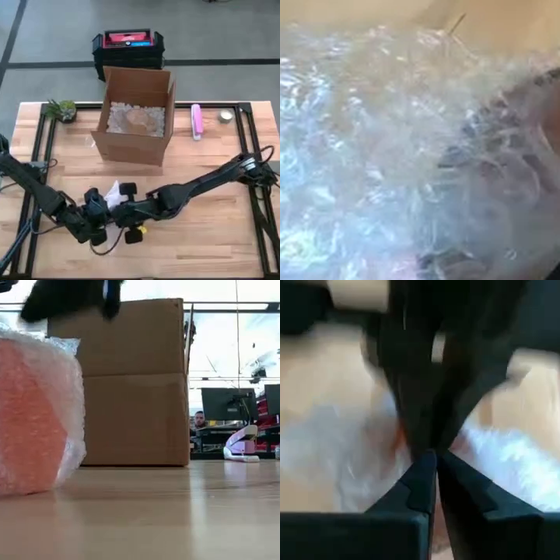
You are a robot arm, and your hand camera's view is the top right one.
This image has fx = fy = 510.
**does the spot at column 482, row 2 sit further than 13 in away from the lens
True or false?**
False

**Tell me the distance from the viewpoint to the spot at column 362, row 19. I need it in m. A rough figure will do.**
0.25

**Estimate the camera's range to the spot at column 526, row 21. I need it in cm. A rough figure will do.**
24

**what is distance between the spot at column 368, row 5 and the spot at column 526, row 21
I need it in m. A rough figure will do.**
0.07

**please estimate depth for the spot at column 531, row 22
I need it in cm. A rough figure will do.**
24

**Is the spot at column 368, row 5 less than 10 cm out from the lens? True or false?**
False

